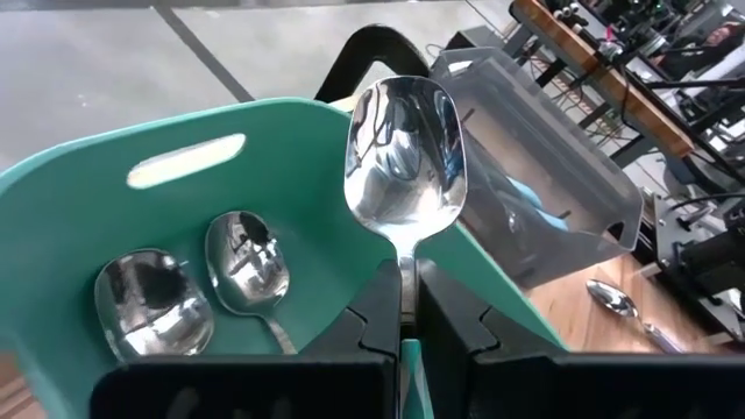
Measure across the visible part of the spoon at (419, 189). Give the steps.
Real size ≈ 3.7 cm
Edges: (343, 189), (467, 189)
Apparent size = 467 − 343 = 124 px
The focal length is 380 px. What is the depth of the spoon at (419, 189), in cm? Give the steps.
Distance from the camera = focal length × real size ÷ apparent size = 380 × 3.7 ÷ 124 = 11.3 cm
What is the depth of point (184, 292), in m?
0.150
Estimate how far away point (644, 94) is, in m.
1.257
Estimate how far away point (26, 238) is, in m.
0.098
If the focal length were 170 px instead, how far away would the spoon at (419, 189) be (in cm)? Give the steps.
Distance from the camera = focal length × real size ÷ apparent size = 170 × 3.7 ÷ 124 = 5.1 cm
